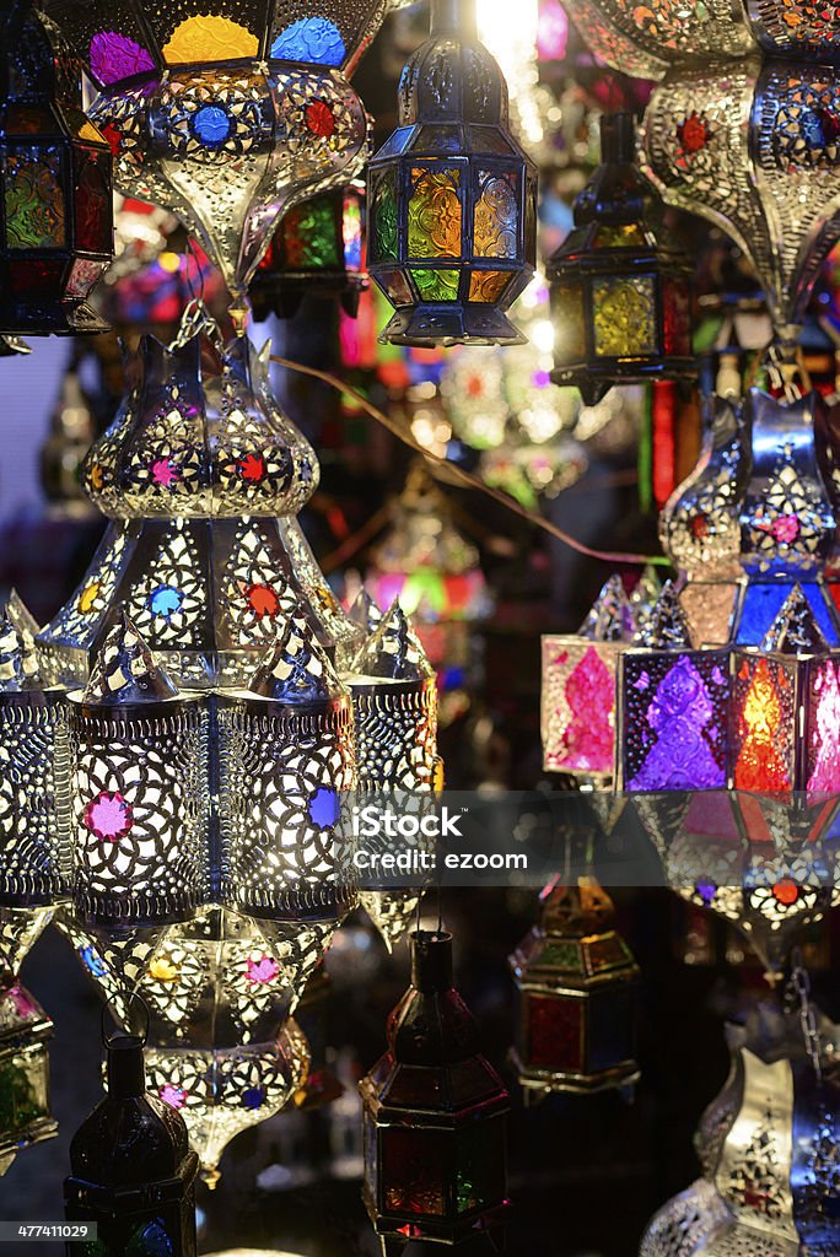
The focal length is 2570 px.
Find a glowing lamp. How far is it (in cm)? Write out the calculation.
Position in the image: (434, 1112)
Endpoints: (431, 934), (434, 1239)
Apparent size = √((434 − 431)² + (1239 − 934)²) = 305 px
Actual size ≈ 24.2 cm
Depth = focal length × actual size ÷ apparent size = 2570 × 24.2 ÷ 305 = 203.9 cm
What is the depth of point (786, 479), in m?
2.277
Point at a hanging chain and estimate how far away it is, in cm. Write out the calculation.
Position in the image: (805, 1010)
Endpoints: (793, 948), (819, 1082)
Apparent size = √((819 − 793)² + (1082 − 948)²) = 136 px
Actual size ≈ 12.4 cm
Depth = focal length × actual size ÷ apparent size = 2570 × 12.4 ÷ 136 = 234.3 cm
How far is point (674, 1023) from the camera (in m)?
2.683
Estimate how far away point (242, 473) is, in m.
2.126
